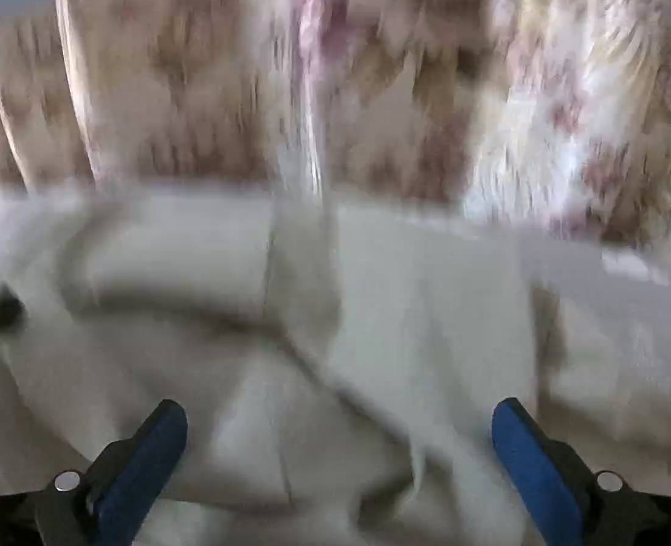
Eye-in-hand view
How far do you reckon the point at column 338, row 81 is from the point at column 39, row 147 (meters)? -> 0.425 m.
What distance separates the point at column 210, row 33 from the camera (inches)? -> 13.1 in.
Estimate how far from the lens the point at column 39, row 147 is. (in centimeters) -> 38.6 cm.
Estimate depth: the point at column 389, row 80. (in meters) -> 0.313 m.
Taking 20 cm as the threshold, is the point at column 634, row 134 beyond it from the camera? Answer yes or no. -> Yes.
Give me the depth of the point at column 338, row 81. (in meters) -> 0.305 m.
